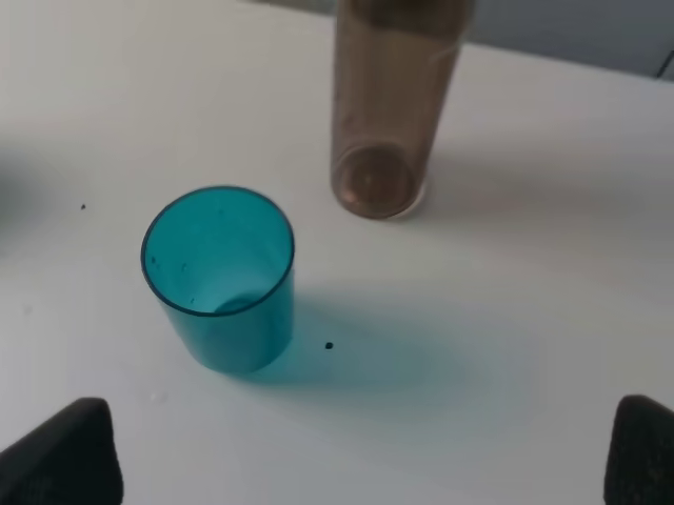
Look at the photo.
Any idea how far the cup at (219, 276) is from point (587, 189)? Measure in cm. 26.6 cm
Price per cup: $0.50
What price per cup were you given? $0.50 per cup
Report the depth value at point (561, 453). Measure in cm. 36.5 cm
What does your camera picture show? I see a translucent teal cup and a taller translucent brown container standing on a white surface, with the dark tips of my gripper at the lower edges.
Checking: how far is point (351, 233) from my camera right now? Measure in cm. 42.6 cm
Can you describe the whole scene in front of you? A see-through teal cup stands open on a white surface, casting a teal-tinted shadow to its right. Behind it is a tall, see-through brown container that is cut off by the top of the view, and a few small dark specks are scattered on the surface. The two dark fingers of my gripper show at the bottom left and bottom right.
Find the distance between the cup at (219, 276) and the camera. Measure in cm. 38.6 cm
